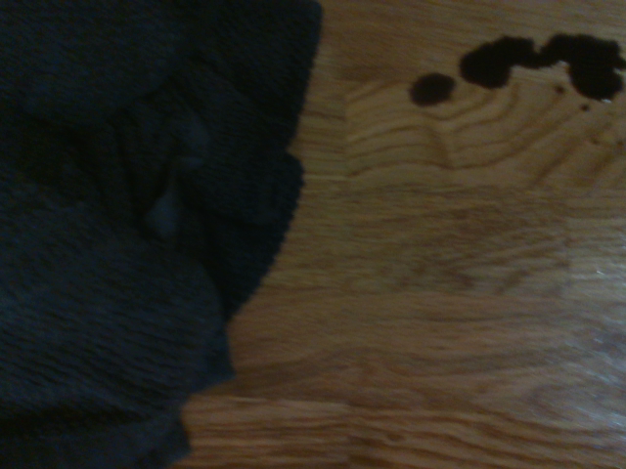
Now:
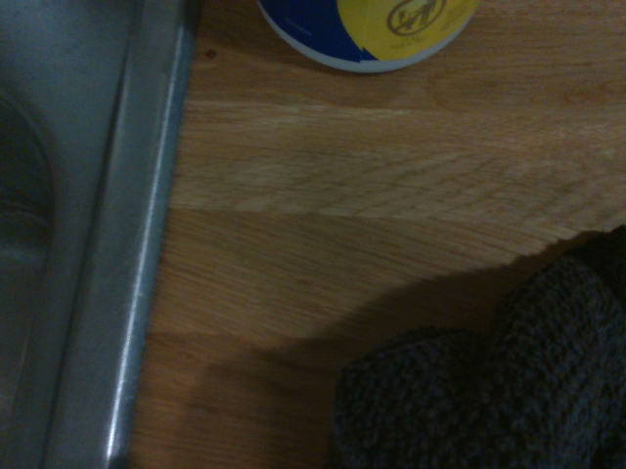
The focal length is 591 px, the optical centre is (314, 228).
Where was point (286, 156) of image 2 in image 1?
out of view
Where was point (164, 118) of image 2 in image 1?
out of view
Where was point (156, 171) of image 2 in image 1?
out of view
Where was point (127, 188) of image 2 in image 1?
out of view
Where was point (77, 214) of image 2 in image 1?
out of view
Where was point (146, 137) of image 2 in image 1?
out of view
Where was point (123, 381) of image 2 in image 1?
out of view
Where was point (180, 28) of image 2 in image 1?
out of view
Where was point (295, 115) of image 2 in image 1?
out of view
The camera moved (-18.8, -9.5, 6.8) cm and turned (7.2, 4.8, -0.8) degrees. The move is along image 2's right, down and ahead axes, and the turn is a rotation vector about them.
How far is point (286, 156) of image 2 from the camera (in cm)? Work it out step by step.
In image 1: out of view, so can't triangulate
Depth ~ 24.0 cm
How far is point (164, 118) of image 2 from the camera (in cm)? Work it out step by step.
In image 1: out of view, so can't triangulate
Depth ~ 23.8 cm
